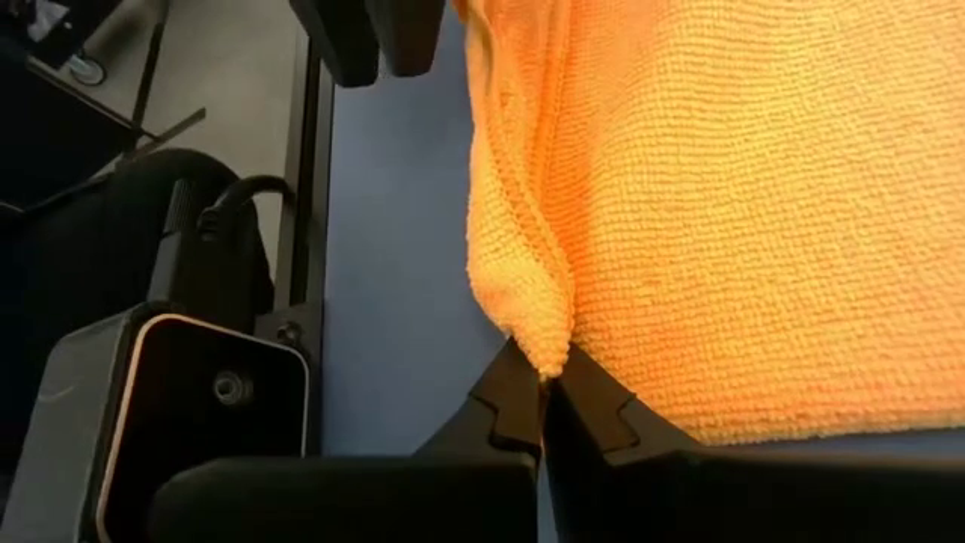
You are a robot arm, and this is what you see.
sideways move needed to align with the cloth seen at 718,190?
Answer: right: 4.0 cm
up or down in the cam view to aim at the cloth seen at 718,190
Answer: up
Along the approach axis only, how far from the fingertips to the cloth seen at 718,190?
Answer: 0.9 cm
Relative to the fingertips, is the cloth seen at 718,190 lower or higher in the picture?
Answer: higher
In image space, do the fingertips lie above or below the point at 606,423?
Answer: above
